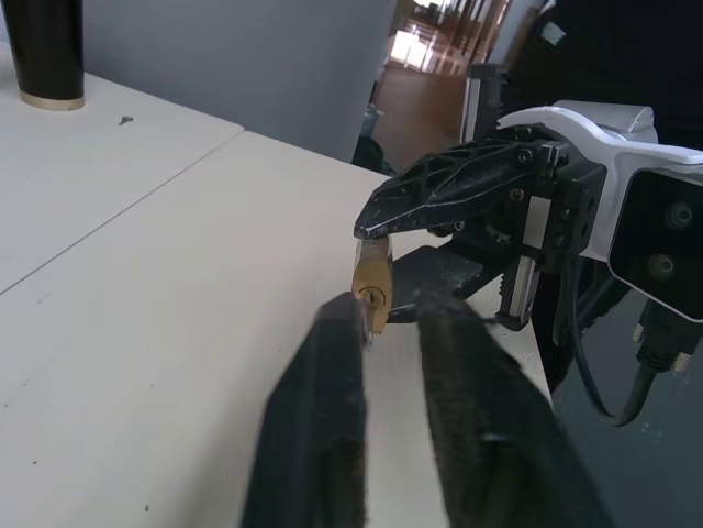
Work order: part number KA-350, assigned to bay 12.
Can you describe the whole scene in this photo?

A black robotic gripper on the right, with a white bracket and cables, reaches over a white tabletop with a brass-coloured padlock at its fingertips. Blurry dark gripper fingers rise from the bottom edge, and a black cylindrical object stands at the upper left. Behind the table are a grey surface and a reddish-brown floor.

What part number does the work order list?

KA-350

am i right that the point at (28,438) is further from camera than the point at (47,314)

nope

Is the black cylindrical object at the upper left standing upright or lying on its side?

It is standing upright.

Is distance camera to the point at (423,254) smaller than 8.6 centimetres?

nope

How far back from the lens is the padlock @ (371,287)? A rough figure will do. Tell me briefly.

Estimated at 11 centimetres.

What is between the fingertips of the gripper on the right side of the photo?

It is holding a small brass-coloured padlock.

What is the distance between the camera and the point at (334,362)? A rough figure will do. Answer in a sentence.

The camera is 7 centimetres from the point at (334,362).

